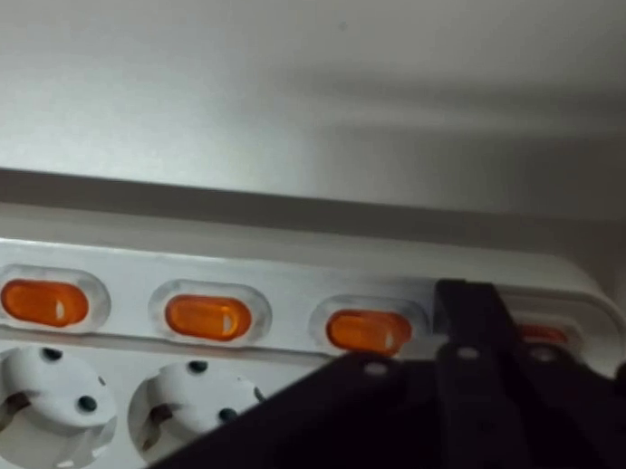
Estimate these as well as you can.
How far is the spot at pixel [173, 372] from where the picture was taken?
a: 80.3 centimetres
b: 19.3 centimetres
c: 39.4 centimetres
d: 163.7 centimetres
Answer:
b
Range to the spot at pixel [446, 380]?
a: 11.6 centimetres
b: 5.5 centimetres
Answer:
a
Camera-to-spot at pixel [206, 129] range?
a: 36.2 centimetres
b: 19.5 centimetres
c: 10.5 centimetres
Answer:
b
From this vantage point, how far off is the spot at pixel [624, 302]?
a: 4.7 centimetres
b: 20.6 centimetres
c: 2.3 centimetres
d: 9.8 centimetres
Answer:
b
